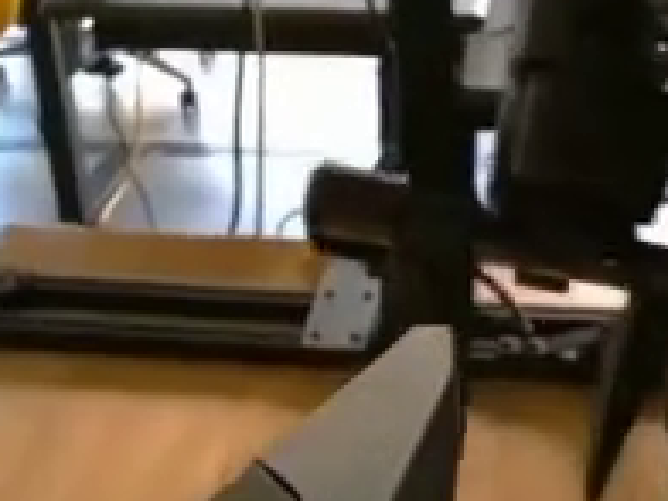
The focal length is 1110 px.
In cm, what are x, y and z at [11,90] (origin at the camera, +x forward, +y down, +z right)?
(328.9, -46.7, -91.4)

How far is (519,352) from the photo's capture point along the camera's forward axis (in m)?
0.841

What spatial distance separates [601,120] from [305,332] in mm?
520

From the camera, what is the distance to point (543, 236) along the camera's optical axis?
1.278 feet

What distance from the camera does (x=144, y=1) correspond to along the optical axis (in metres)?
1.149

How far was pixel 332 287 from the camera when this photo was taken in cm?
91.7

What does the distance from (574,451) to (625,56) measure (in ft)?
1.482

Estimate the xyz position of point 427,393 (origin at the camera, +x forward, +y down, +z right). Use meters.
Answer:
(0.087, 0.011, 0.008)

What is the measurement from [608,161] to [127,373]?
1.857ft

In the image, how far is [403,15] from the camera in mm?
712

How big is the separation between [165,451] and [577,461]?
28.7 cm

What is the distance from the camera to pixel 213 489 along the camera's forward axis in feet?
2.504

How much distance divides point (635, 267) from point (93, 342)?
1.926 feet

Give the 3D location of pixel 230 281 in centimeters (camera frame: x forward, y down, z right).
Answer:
(95.4, 2.5, -8.4)

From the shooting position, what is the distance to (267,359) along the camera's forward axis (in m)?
0.873

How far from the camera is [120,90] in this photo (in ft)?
10.160

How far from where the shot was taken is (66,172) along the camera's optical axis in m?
2.576
